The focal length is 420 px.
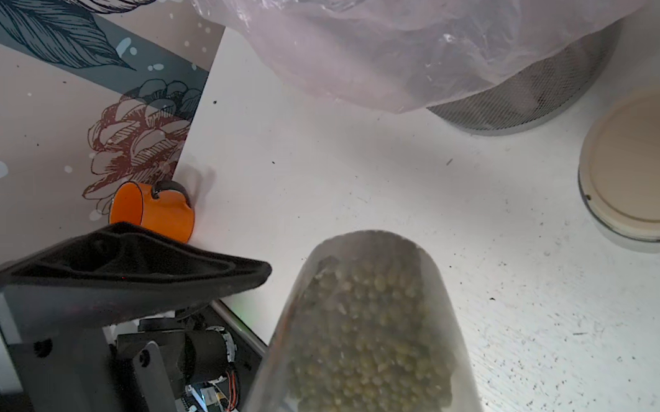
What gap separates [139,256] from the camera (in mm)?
175

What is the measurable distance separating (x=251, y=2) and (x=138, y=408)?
0.18 m

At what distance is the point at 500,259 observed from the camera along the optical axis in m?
0.38

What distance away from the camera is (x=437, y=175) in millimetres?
429

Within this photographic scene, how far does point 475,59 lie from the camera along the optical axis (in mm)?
228

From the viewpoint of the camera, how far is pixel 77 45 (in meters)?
0.61

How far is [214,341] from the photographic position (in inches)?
21.31

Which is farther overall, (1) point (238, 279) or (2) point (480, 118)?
(2) point (480, 118)

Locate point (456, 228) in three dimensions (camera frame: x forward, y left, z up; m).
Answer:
(0.408, -0.127, -0.022)

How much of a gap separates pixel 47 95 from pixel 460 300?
0.60 metres

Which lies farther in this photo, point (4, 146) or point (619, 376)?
point (4, 146)

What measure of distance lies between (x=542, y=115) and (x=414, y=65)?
0.588ft

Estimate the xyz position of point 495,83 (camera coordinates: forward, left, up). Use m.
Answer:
(0.243, -0.096, 0.065)

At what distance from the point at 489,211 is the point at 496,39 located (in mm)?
212

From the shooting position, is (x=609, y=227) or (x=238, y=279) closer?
(x=238, y=279)

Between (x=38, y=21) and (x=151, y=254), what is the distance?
551 millimetres

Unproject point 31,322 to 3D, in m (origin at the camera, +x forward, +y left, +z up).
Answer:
(0.138, 0.096, -0.036)

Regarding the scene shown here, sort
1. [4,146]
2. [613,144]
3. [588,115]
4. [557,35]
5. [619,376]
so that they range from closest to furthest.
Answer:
[557,35] < [613,144] < [619,376] < [588,115] < [4,146]

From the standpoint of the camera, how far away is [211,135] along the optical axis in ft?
2.17

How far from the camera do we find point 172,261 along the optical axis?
0.17 m

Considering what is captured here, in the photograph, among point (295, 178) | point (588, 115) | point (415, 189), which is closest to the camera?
point (588, 115)

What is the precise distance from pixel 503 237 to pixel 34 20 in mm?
619

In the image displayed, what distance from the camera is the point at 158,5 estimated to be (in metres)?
0.67
